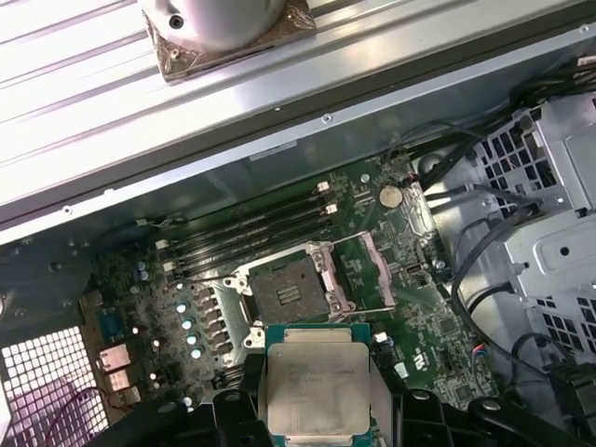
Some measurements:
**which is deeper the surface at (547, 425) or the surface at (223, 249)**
The surface at (223, 249).

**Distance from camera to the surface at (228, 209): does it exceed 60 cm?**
No.

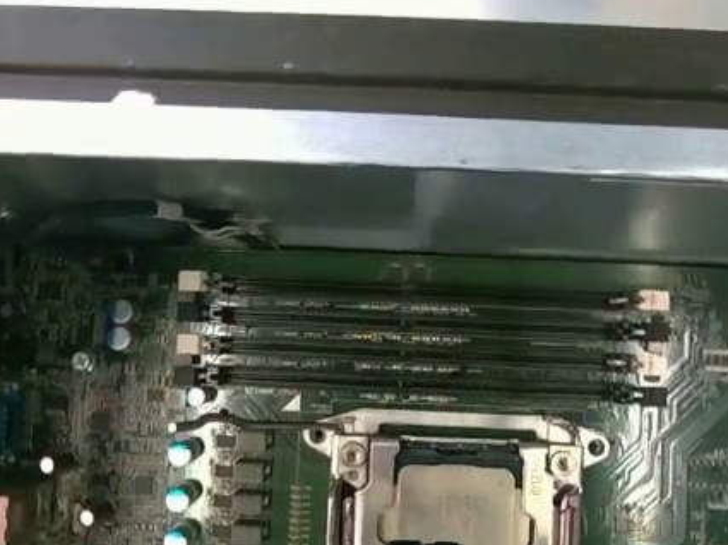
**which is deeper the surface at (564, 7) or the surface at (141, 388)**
The surface at (564, 7).

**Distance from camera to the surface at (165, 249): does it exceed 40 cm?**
No.

